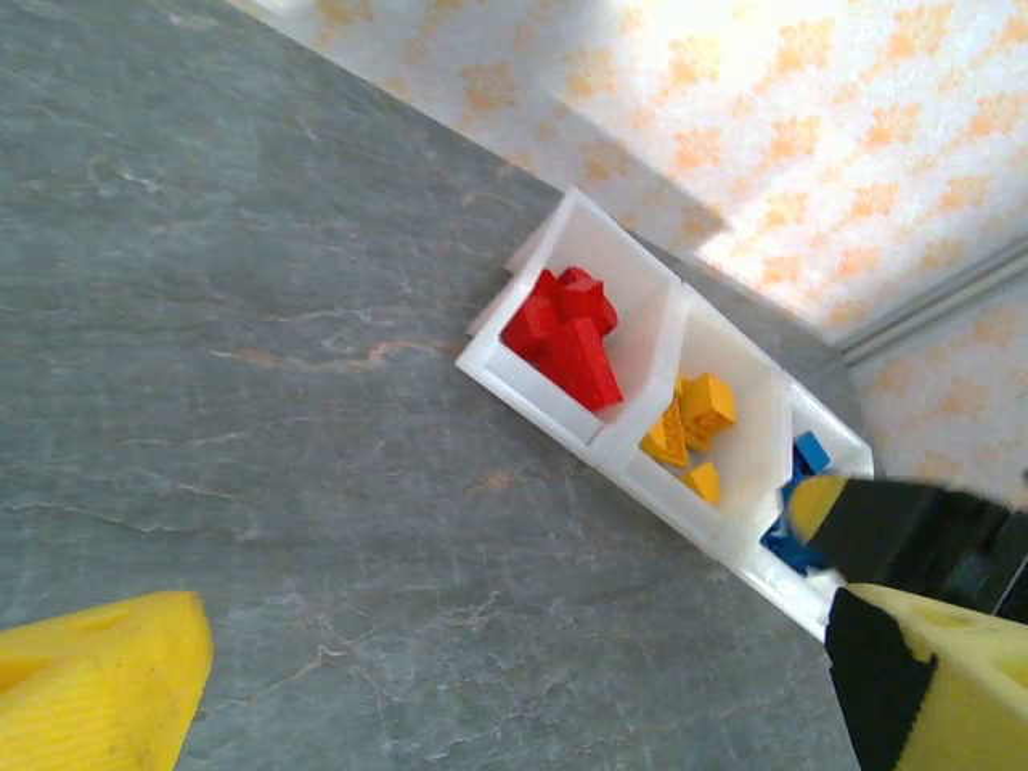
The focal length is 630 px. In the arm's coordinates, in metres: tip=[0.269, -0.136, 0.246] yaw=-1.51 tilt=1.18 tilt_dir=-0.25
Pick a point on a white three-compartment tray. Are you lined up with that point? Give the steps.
White three-compartment tray: pixel (669, 336)
Where the gripper would land if lowered straight down: (171, 757)
Error right in the image ≈ 0.245 m
Error up in the image ≈ 0.278 m
Image right, in the arm's axes = (cos(yaw), sin(yaw)) = (cos(-1.51), sin(-1.51)) = (0.061, -0.998)
Image up, in the arm's axes = (-sin(yaw), cos(yaw)) = (0.998, 0.061)
Move = error right × image right + error up × image up = 0.245 × (0.061, -0.998) + 0.278 × (0.998, 0.061) = (0.292, -0.228) m
New position = tip + move = (0.269, -0.136) + (0.292, -0.228) = (0.561, -0.364) m
Distance to move = √(0.292² + (-0.228)²) = 0.370 m
Lined up (within 0.02 m)? 0.370 ≥ 0.02, so no
